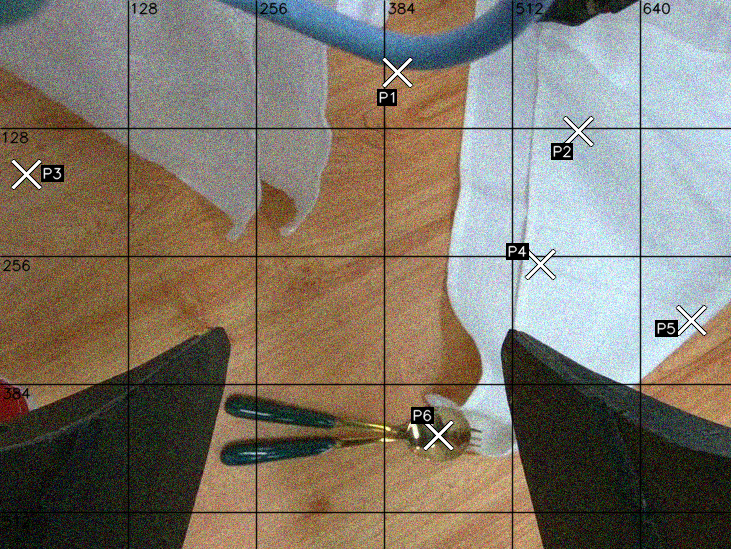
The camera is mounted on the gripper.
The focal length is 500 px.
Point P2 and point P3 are 450 mm apart.
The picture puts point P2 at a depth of 433 mm.
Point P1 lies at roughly 417 mm from the camera.
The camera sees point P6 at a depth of 383 mm.
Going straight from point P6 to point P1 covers 298 mm.
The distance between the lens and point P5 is 425 mm.
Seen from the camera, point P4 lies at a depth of 413 mm.
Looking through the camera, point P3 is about 370 mm away.
